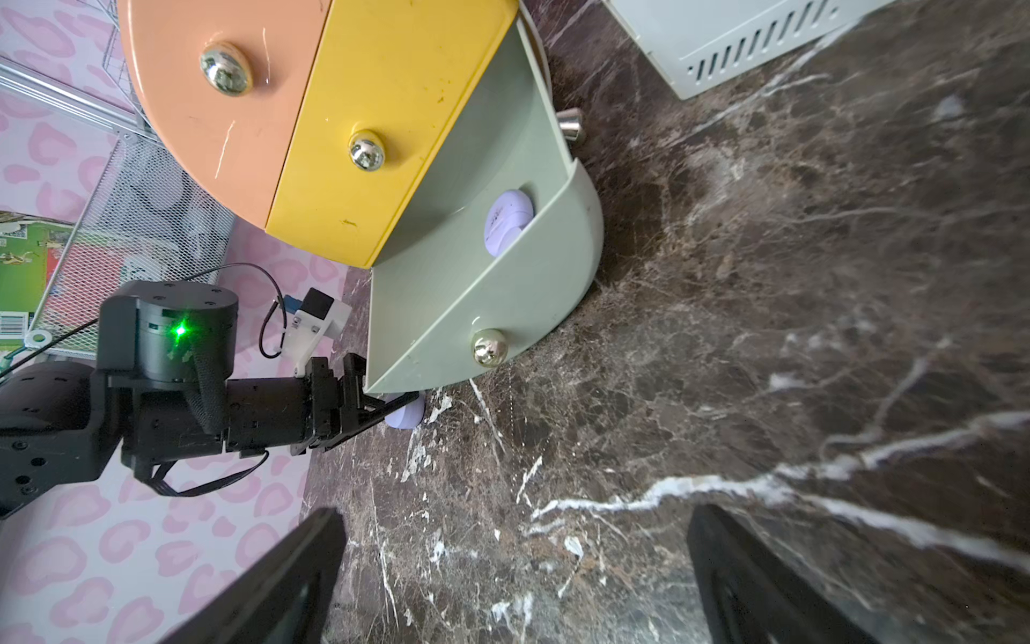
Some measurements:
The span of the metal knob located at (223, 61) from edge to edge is two centimetres.
